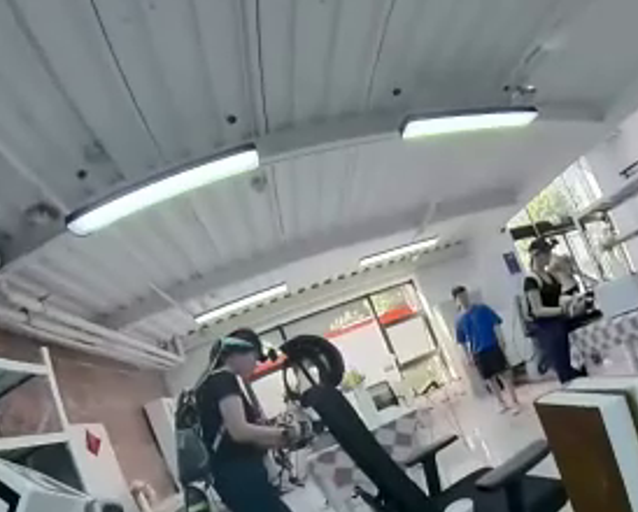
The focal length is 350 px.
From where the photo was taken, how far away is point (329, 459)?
1.455 m

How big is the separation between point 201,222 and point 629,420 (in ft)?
11.668

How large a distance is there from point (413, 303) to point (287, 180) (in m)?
2.456

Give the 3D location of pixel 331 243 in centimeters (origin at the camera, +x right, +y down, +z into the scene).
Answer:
(15.1, -15.5, 448.5)

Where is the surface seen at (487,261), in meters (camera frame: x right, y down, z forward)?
(2.432, -0.017, 4.888)

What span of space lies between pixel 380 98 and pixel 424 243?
7.888 feet

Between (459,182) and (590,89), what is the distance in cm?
178.4

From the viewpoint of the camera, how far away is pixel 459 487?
102.5 cm

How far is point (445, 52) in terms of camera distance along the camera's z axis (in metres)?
2.342

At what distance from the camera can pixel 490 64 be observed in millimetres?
2473

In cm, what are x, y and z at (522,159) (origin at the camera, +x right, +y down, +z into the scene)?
(230.7, -130.5, 389.2)

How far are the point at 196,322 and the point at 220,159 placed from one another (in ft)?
9.722

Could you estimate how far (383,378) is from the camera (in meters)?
4.439

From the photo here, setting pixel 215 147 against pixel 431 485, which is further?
pixel 215 147

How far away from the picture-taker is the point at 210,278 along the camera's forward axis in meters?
4.417

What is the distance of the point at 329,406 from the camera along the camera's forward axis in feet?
2.503

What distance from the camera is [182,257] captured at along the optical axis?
3.889m

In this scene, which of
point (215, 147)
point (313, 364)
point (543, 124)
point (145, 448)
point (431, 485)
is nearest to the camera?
point (313, 364)

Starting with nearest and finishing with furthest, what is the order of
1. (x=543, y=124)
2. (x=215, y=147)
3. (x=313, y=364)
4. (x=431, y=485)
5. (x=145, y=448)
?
(x=313, y=364) → (x=431, y=485) → (x=215, y=147) → (x=543, y=124) → (x=145, y=448)

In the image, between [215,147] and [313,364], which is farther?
[215,147]

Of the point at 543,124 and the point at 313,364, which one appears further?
the point at 543,124

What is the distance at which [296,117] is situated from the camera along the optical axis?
8.765 feet

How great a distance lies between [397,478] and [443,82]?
2.770 m
